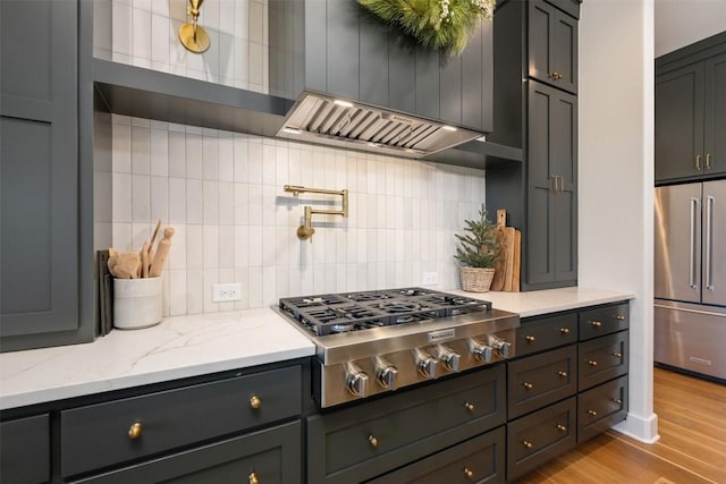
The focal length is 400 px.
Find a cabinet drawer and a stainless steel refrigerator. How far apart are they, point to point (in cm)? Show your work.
Cabinet drawer: at (174, 418), depth: about 114.9 cm
Stainless steel refrigerator: at (690, 278), depth: about 315.6 cm
Gap across the image: about 311.8 cm
Depth gap = 315.6 - 114.9 = 200.7 cm
Distance = sqrt(gap across the image^2 + depth gap^2) = sqrt(311.8^2 + 200.7^2) = 370.8 cm
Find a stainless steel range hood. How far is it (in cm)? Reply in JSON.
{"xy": [368, 127], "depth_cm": 185.9}
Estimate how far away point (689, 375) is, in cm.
322.2
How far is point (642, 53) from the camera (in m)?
2.34
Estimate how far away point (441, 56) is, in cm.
177.9
